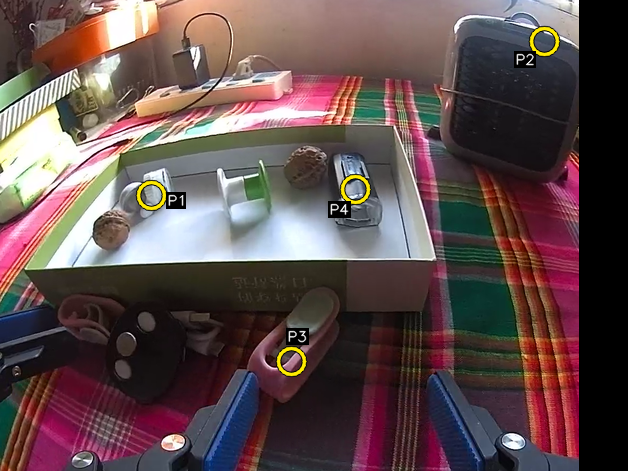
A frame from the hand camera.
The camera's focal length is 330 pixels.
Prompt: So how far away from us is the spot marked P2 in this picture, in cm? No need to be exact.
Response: 16 cm

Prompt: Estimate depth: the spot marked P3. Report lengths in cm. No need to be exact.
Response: 12 cm

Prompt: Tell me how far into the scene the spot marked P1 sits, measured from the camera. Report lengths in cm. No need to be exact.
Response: 23 cm

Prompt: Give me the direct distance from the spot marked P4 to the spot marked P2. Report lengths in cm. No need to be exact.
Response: 19 cm

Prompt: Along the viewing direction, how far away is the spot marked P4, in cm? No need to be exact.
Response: 19 cm

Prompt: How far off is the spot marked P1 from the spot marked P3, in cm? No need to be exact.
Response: 18 cm

